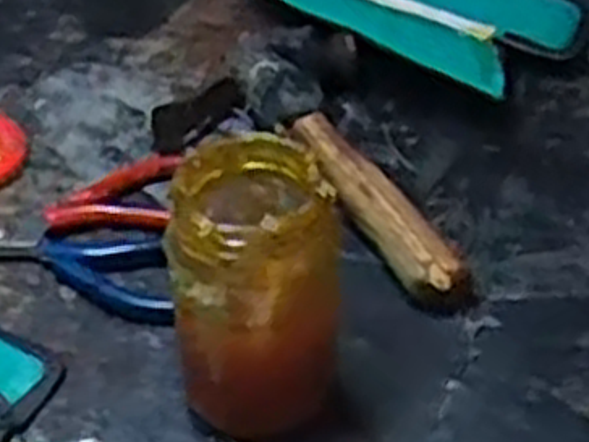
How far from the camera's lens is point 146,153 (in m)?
0.592

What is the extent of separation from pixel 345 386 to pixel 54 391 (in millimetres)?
115

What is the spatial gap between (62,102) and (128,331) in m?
0.173

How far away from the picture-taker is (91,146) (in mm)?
596

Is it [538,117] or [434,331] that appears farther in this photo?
[538,117]

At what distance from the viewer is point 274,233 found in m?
0.385

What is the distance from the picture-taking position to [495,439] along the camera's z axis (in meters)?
0.457

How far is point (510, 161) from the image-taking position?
0.593 metres

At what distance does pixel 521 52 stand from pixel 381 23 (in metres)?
0.076

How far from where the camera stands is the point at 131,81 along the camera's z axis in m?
0.642

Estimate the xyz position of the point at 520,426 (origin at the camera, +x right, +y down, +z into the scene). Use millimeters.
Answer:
(88, 81, 461)

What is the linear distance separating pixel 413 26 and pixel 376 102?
0.048 meters

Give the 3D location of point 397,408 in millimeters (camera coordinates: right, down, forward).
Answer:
(41, 75, 470)

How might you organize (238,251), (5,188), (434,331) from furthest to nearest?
(5,188) → (434,331) → (238,251)

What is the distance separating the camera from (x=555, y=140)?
605mm

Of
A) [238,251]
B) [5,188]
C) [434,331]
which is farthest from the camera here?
[5,188]

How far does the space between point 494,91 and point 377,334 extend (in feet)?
0.482

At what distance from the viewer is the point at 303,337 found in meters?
0.432

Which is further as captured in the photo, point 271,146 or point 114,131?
point 114,131

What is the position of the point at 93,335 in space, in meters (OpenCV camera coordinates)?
(-0.084, 0.048, 0.499)

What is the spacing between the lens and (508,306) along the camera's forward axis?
510 millimetres

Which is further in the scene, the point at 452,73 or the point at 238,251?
the point at 452,73

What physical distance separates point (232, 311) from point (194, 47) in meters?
0.274
